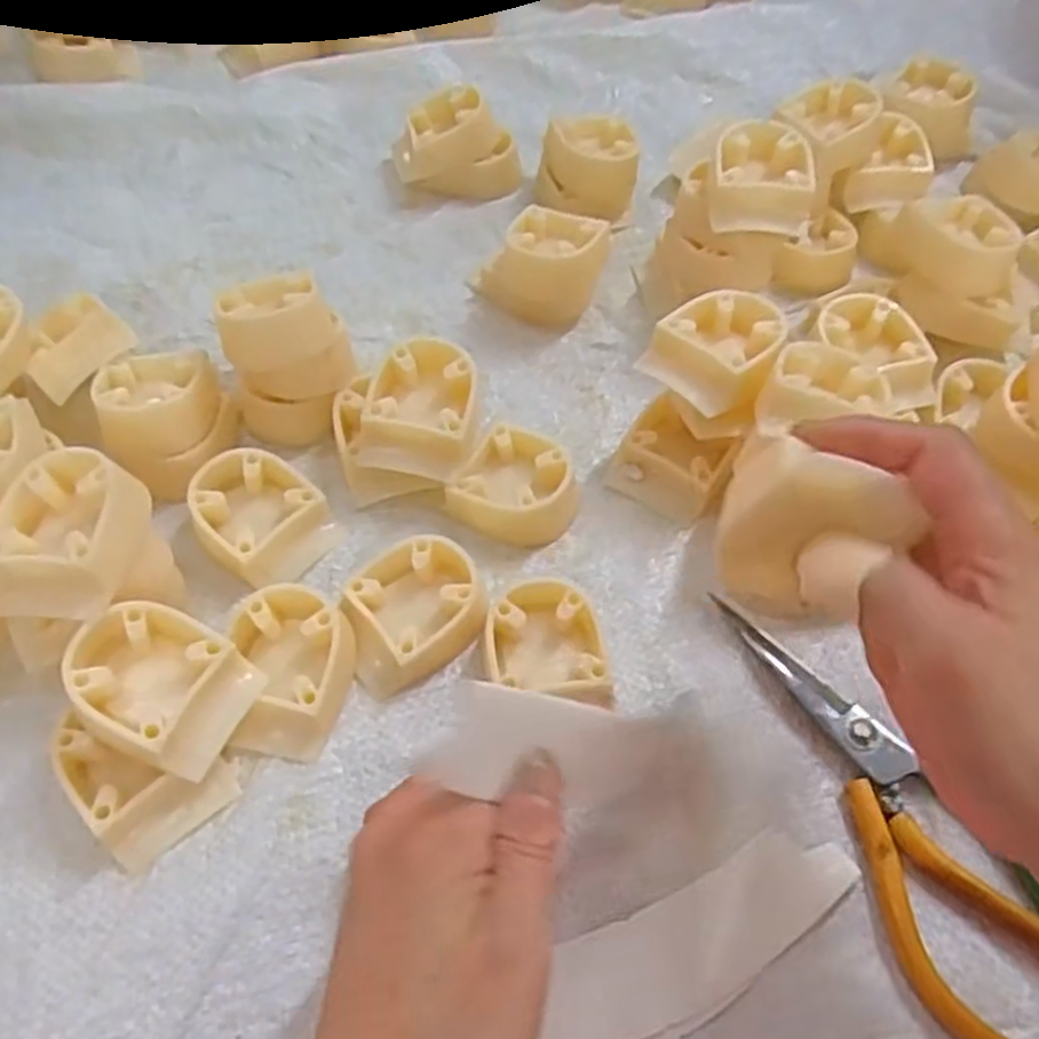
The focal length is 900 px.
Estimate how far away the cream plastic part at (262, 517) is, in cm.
38.0
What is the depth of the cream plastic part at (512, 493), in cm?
39.5
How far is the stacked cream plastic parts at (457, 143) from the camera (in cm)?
51.6
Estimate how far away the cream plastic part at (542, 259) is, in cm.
46.1
